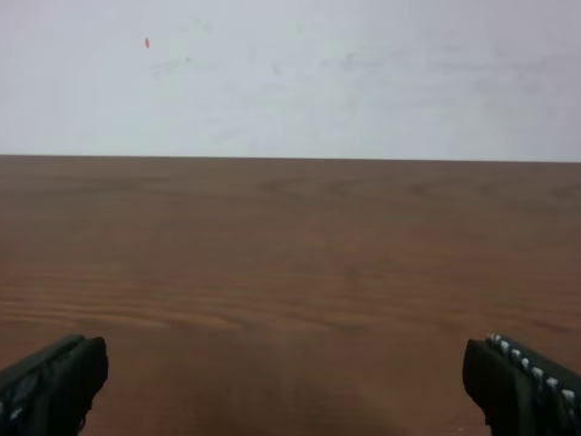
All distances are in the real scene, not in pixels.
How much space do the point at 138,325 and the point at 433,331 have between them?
24.0cm

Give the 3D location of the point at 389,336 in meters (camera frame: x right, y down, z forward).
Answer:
(0.079, 0.094, 0.314)

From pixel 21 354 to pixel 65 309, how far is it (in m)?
0.05

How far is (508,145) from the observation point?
0.60 m

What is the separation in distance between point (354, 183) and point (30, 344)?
404 millimetres

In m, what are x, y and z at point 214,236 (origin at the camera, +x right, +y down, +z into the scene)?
(-0.083, 0.021, 0.429)

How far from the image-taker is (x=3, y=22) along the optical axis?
518mm

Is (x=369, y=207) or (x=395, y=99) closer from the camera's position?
(x=369, y=207)

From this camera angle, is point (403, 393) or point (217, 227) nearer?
point (403, 393)

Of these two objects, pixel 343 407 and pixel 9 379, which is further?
pixel 343 407

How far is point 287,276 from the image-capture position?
373 mm

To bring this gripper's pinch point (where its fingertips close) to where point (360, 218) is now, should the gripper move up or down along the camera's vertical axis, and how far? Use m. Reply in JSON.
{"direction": "up", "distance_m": 0.033}

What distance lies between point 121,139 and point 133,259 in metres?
0.28

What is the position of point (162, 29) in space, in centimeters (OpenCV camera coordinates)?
(-17.1, -25.2, 52.2)

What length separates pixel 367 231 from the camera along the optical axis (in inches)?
17.32

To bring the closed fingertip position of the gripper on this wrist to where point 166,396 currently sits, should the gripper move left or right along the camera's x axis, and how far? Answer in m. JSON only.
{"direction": "left", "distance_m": 0.083}

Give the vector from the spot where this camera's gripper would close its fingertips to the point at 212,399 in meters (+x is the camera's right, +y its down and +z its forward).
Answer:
(-0.052, 0.089, 0.170)

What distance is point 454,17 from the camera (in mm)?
516

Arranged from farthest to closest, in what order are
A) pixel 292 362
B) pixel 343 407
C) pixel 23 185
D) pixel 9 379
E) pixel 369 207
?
pixel 23 185, pixel 369 207, pixel 292 362, pixel 343 407, pixel 9 379

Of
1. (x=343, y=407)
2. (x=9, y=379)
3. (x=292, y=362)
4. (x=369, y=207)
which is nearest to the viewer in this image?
(x=9, y=379)

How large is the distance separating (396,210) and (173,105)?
0.35 m

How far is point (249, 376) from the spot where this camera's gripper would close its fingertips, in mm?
204

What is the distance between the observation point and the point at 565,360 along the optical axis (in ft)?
0.97

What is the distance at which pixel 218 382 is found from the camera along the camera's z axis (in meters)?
0.28

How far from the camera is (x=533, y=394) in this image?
0.241 ft

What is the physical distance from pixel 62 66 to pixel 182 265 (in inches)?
14.66

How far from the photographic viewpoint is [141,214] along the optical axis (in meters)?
0.46
